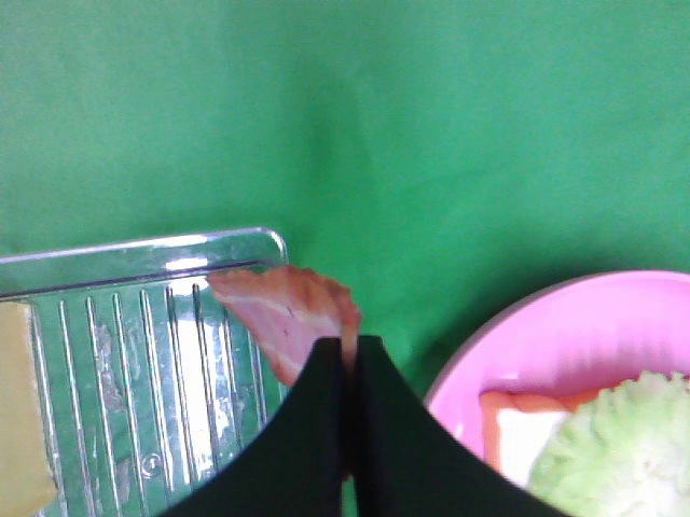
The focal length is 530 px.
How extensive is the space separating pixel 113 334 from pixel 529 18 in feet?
0.77

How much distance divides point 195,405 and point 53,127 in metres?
0.13

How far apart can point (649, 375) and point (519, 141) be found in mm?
119

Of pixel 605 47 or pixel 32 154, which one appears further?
pixel 605 47

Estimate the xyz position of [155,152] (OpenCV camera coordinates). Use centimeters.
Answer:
(-8.0, -3.5, 22.9)

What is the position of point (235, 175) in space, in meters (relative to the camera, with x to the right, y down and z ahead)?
(-0.047, -0.026, 0.234)

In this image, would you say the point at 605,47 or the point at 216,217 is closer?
the point at 216,217

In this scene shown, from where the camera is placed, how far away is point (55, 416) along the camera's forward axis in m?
0.23

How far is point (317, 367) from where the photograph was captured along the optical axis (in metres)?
0.10

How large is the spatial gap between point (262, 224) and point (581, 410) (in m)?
0.16

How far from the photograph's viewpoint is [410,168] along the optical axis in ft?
0.80

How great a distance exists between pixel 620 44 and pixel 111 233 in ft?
0.82

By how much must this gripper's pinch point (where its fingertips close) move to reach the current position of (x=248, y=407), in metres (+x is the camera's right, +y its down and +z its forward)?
(-0.042, 0.046, 0.119)

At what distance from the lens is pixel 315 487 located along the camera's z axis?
0.07 metres

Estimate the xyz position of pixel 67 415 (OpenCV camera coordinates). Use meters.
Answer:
(-0.117, 0.077, 0.229)

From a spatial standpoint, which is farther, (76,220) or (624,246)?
(624,246)

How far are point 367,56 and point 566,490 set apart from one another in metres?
0.21

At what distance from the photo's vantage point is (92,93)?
0.22 m

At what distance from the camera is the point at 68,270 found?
18.6 cm

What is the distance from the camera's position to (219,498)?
63 mm

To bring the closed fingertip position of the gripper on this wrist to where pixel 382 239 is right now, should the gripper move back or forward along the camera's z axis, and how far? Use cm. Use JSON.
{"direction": "forward", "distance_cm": 12.4}

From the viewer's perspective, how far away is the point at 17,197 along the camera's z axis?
223 millimetres

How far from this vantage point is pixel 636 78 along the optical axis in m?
0.26

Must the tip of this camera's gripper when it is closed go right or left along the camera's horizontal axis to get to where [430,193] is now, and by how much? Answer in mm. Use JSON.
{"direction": "right", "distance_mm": 41}

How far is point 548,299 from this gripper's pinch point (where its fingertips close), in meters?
0.13
